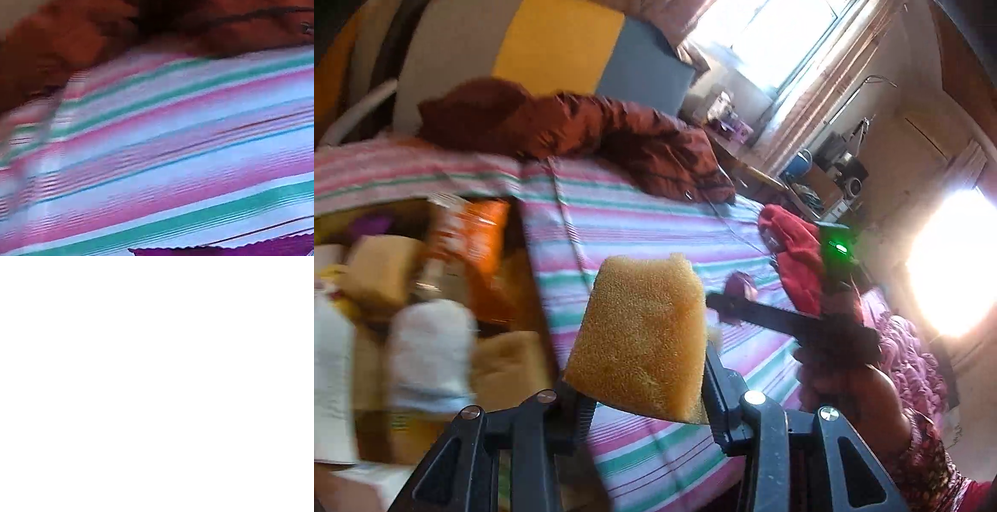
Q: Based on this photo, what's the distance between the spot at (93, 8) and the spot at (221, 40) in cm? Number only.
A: 15.8
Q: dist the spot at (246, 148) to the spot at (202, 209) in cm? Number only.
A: 5.6
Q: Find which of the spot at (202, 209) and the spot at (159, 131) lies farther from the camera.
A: spot at (159, 131)
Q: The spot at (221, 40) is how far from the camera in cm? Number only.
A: 29.5
